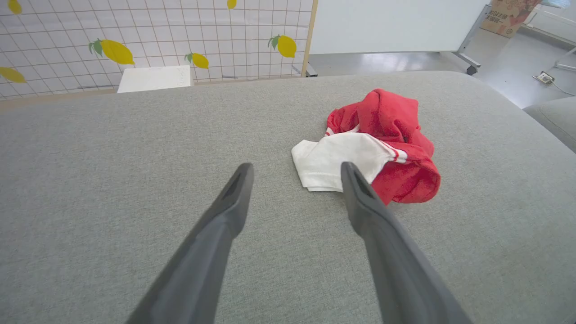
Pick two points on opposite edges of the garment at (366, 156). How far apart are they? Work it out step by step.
True size ~ 14.5 cm
Endpoints: (301, 181), (424, 136)
Apparent size = sqrt((424 - 301)**2 + (181 - 136)**2) = 131 px
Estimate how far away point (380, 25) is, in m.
1.142
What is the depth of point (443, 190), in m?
0.286
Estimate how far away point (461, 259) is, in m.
0.235
